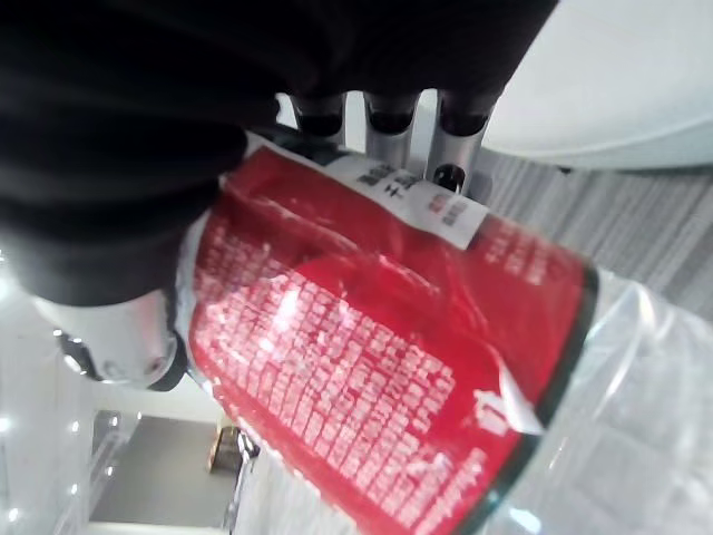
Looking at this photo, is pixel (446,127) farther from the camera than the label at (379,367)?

yes

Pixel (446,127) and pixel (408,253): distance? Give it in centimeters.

~5 cm

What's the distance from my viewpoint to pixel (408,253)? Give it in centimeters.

The depth is 7 cm.

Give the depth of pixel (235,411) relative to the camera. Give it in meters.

Roughly 0.08 m.

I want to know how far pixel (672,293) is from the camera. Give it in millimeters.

571 mm.

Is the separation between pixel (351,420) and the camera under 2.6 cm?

no

